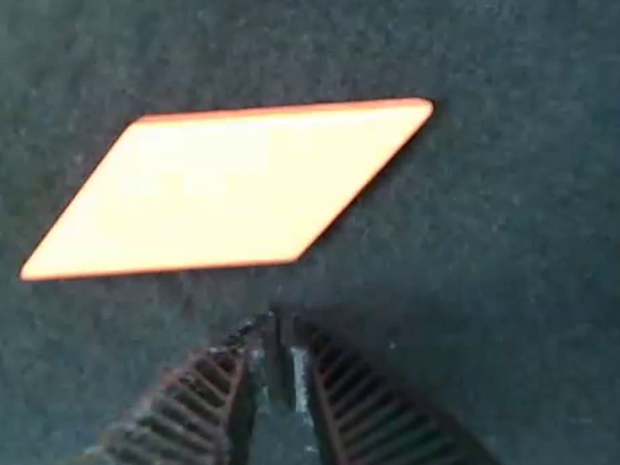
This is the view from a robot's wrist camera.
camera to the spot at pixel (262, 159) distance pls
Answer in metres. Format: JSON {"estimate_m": 0.108}
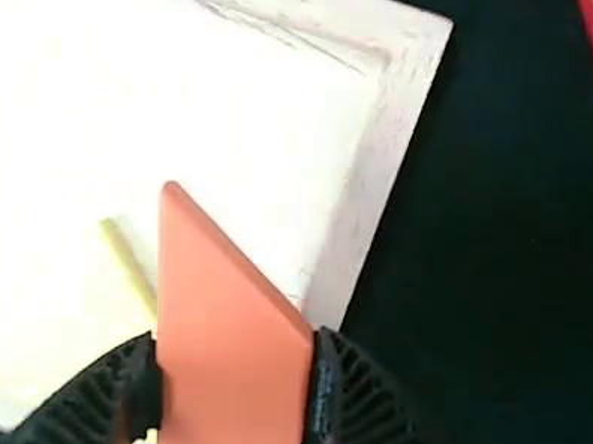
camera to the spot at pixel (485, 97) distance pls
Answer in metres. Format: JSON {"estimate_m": 0.155}
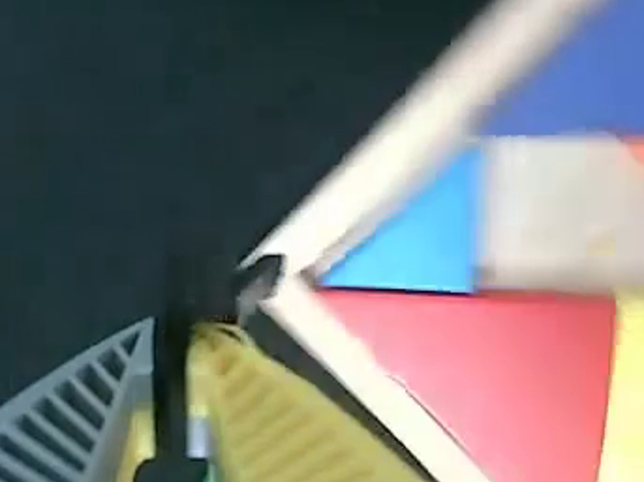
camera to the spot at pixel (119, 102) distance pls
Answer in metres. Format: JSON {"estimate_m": 0.195}
